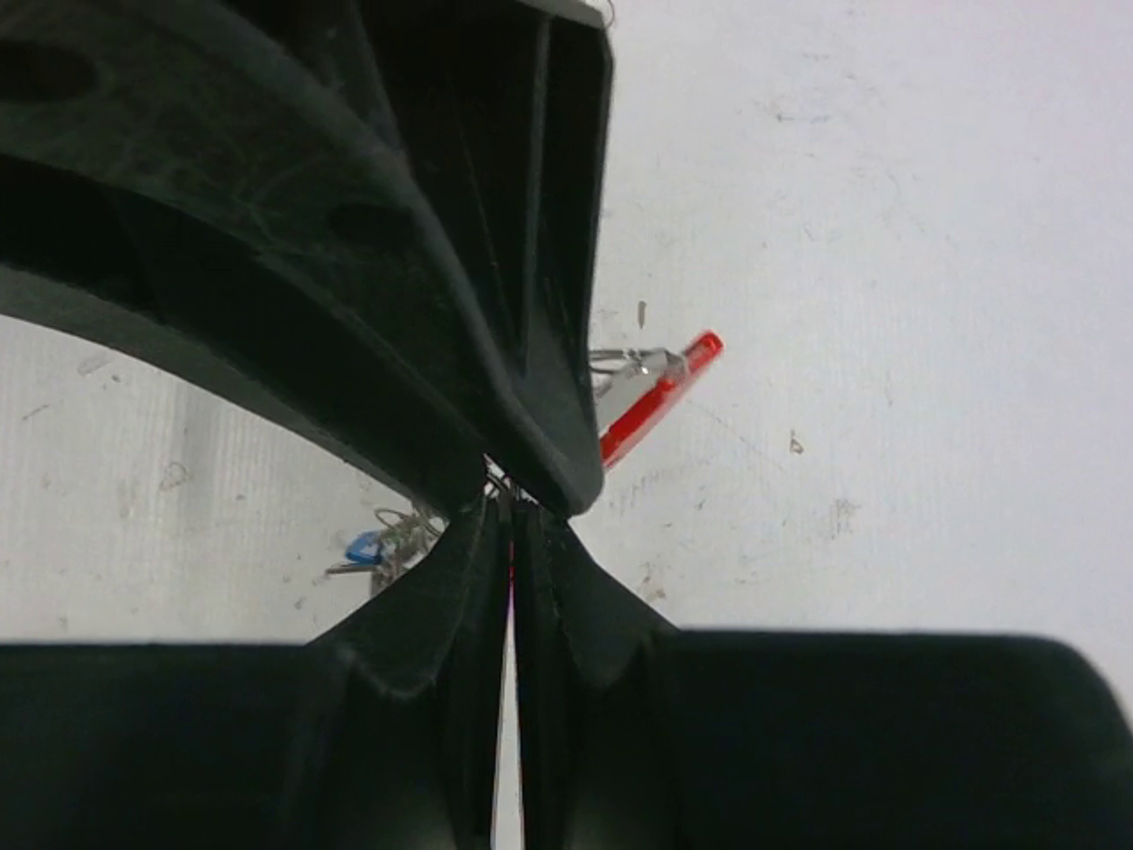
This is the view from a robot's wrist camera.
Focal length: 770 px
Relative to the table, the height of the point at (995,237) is 0.00 m.
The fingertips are 0.19 m off the table.
